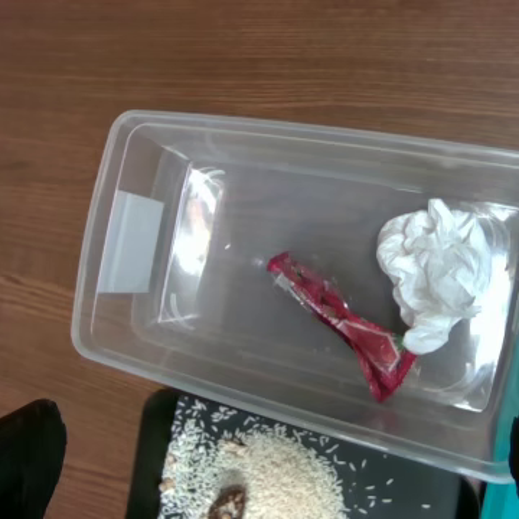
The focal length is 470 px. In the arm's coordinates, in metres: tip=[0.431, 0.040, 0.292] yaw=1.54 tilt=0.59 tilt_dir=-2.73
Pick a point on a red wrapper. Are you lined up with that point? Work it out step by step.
Red wrapper: at (385, 361)
Where the gripper would land: (386, 331)
Gap right in the picture ≈ 0.000 m
Gap up in the picture ≈ -0.023 m
Picture right, in the arm's axes = (cos(yaw), sin(yaw)) = (cos(1.54), sin(1.54)) = (0.031, 1.000)
Picture up, in the arm's axes = (-sin(yaw), cos(yaw)) = (-1.000, 0.031)
Move = gap right × picture right + gap up × picture up = 0.000 × (0.031, 1.000) + (-0.023) × (-1.000, 0.031) = (0.023, -0.001) m
Goal = tip + move = (0.431, 0.040) + (0.023, -0.001) = (0.454, 0.039) m
Distance to move = √(0.023² + (-0.001)²) = 0.023 m
Lined up (within 0.02 m)? 0.023 ≥ 0.02, so no
